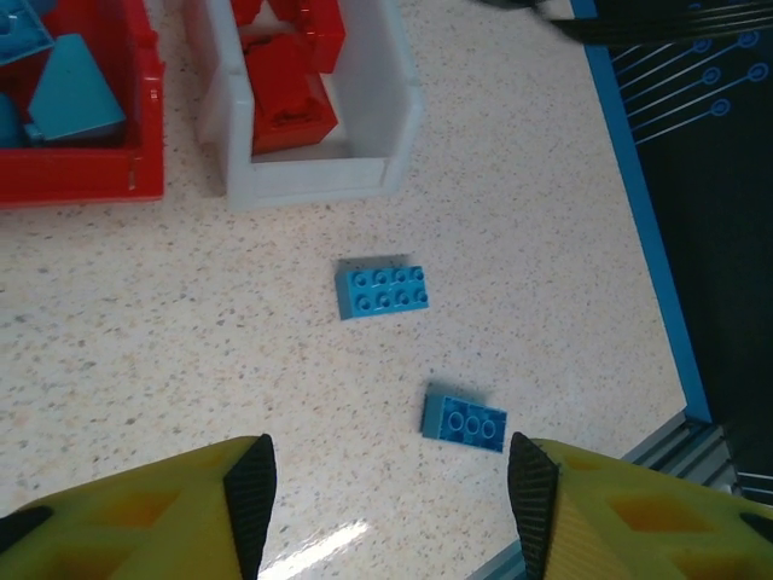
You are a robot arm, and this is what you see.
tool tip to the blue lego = 234 millimeters
